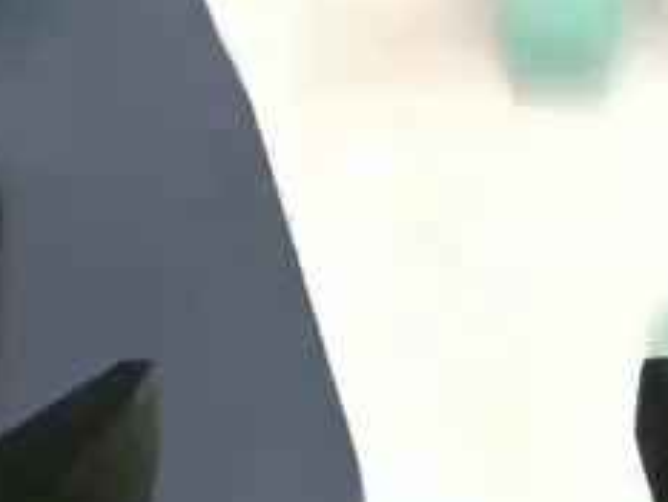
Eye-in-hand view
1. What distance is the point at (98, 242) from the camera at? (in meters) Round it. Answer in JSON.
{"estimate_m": 0.32}
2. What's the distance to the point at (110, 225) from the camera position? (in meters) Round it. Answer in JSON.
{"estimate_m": 0.32}
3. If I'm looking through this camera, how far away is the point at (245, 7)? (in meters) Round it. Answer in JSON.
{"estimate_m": 0.25}
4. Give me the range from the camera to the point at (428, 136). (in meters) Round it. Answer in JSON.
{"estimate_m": 0.30}
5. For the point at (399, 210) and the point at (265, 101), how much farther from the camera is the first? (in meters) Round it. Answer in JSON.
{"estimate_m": 0.04}
